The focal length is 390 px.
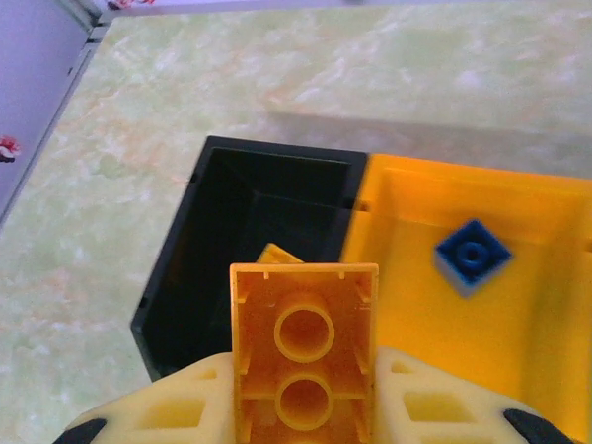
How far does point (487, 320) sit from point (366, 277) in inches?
8.08

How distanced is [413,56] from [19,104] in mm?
513

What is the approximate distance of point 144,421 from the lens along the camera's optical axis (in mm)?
66

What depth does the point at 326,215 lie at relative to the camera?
1.017 ft

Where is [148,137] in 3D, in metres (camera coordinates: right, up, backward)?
(-0.158, 0.090, -0.410)

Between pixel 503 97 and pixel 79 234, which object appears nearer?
pixel 503 97

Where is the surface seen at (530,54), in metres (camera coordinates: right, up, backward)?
(0.188, 0.134, -0.305)

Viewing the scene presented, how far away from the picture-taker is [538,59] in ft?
0.99

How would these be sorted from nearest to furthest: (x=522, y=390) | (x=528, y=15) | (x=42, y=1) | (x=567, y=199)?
(x=567, y=199), (x=522, y=390), (x=528, y=15), (x=42, y=1)

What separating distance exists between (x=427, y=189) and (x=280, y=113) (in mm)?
183

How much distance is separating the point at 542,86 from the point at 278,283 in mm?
310

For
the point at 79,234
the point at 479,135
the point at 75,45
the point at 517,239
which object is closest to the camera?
the point at 517,239

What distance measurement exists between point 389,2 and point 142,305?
362 mm

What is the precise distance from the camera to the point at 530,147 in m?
0.28

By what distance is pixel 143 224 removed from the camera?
1.214ft

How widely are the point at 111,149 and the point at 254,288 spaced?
404 millimetres

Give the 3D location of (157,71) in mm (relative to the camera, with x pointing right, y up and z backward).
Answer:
(-162, 175, -445)

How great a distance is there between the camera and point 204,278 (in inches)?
11.39

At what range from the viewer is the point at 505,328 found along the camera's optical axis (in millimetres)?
242

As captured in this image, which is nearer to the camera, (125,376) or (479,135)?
(479,135)

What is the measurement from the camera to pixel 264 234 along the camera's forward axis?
0.32 metres

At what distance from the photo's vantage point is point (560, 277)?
20.0 cm

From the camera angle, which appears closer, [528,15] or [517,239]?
[517,239]
